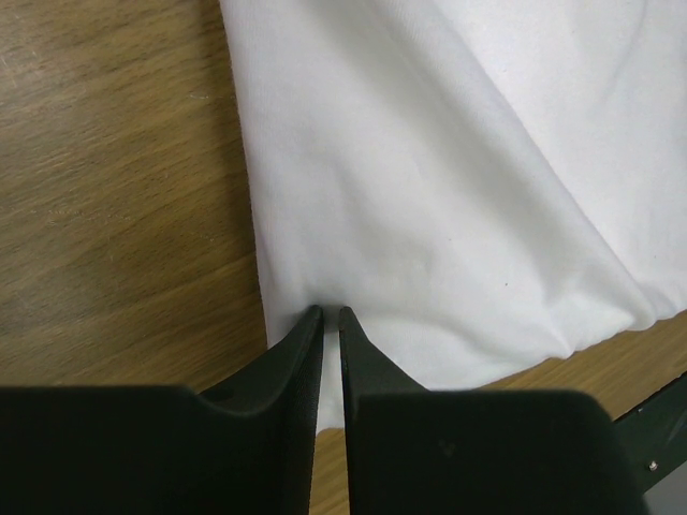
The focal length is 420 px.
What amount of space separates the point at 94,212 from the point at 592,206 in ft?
0.60

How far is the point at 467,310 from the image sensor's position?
161 millimetres

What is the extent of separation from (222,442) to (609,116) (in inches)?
7.10

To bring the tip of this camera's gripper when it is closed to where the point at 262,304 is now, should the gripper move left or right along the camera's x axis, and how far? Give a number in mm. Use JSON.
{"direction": "left", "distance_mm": 22}

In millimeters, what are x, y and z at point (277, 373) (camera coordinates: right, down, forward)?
(-14, 23, 86)

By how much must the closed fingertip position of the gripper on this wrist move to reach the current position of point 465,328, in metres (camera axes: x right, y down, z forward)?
(0.053, 0.007, 0.016)

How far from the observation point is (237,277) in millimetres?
137

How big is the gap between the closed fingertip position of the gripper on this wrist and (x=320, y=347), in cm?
1.4

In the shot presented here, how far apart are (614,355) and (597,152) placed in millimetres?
152

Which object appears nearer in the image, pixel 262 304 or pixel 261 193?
pixel 261 193

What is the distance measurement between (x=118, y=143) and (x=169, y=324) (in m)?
0.06

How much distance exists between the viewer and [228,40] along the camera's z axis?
4.26 inches

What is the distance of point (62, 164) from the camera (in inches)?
4.16

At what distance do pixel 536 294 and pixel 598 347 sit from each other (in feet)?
0.34

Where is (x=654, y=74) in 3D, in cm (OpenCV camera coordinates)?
(12.2, -7.5, 16.5)

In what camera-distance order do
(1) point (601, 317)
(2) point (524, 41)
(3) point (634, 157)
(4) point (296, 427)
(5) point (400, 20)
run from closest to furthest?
(4) point (296, 427) < (5) point (400, 20) < (2) point (524, 41) < (3) point (634, 157) < (1) point (601, 317)

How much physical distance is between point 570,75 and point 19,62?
0.541 ft

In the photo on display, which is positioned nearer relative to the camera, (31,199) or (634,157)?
(31,199)

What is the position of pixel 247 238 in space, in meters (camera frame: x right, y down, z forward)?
(-0.031, -0.008, 0.133)

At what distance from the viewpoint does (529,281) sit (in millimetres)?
172

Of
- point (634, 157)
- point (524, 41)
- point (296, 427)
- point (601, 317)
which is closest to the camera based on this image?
point (296, 427)

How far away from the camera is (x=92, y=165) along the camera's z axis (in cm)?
10.8

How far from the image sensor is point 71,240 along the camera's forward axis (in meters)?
0.11

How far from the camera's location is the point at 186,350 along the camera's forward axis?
0.14 metres

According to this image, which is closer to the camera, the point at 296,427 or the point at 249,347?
the point at 296,427

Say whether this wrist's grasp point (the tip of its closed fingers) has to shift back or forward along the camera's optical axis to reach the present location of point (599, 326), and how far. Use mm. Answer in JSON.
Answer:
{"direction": "forward", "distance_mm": 52}

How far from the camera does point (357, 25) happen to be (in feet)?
0.37
